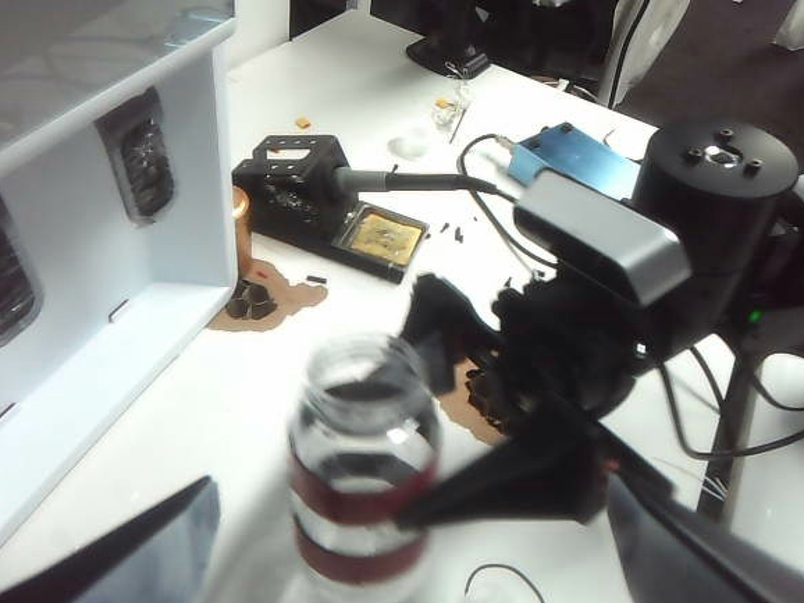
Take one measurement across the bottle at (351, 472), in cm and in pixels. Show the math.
Real size ≈ 5.7 cm
Edges: (291, 472), (434, 472)
Size in pixels = 434 - 291 = 143 px
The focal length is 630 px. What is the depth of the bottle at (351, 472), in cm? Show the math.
Depth = focal length · real size / size in pixels = 630 · 5.7 / 143 = 25.1 cm
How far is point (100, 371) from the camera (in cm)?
41.4
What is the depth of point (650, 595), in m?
0.089
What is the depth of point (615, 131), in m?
0.744
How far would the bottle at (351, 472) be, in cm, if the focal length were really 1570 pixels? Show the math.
Depth = focal length · real size / size in pixels = 1570 · 5.7 / 143 = 62.6 cm
